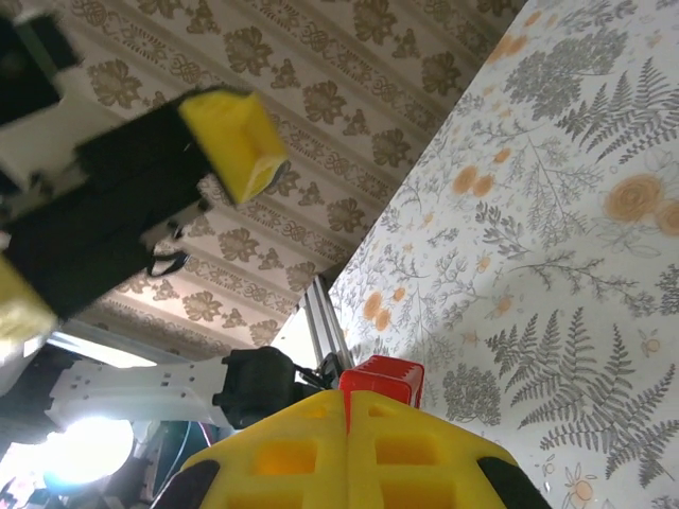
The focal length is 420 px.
- The surface at (592,72) — depth (mm)?
- 405 mm
- How much distance separates the camera from the surface at (131,291) (mm)?
- 728 mm
- Estimate the camera's range to the surface at (105,437). Use mm.
- 640 mm
- Say the depth of the surface at (658,407). Use mm.
- 240 mm
